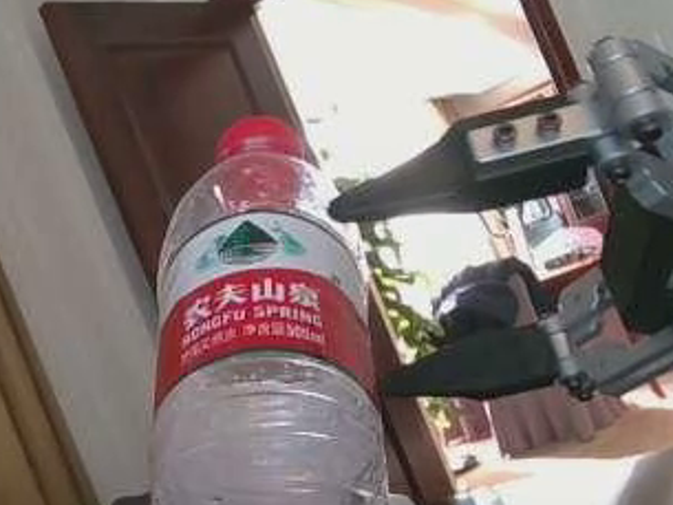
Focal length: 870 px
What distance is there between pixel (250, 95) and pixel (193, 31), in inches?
They're about 10.4in apart.
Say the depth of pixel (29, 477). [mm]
The camera is 2691mm from pixel (29, 477).
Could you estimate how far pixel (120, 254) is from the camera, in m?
That's 2.240m.
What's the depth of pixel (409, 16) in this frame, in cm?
Depth: 266.4cm.
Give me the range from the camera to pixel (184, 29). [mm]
Depth: 2568mm.
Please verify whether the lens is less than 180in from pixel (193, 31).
yep
